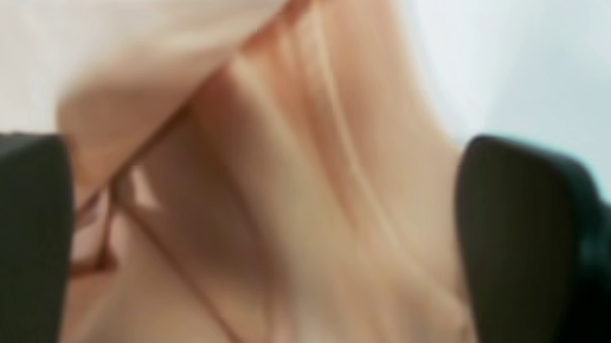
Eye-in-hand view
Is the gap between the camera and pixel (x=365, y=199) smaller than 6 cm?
No

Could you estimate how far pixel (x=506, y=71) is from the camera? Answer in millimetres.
It's roughly 148 mm from the lens.

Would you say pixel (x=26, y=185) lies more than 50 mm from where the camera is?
Yes

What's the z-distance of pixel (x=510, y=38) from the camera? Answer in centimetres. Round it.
Roughly 15 cm from the viewpoint.

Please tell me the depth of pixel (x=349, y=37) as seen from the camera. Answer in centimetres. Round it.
Maybe 13 cm.

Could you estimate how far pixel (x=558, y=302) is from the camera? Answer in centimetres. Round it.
About 8 cm from the camera.

